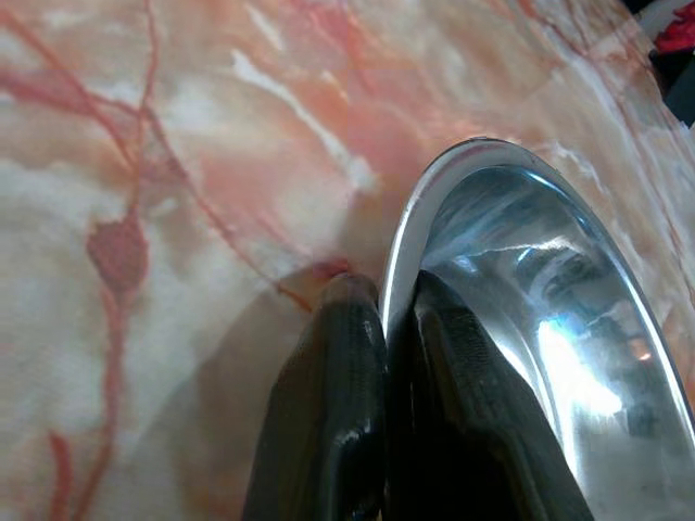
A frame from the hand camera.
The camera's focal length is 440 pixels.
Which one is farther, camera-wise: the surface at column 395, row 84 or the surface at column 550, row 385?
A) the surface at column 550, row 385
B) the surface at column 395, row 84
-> B) the surface at column 395, row 84
